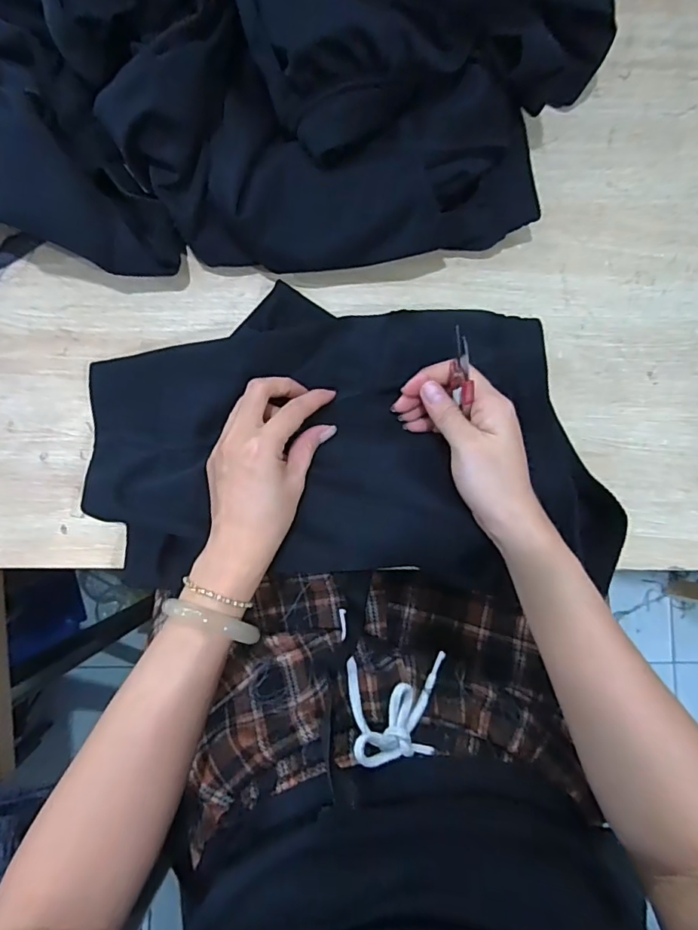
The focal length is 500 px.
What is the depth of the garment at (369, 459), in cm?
39.5
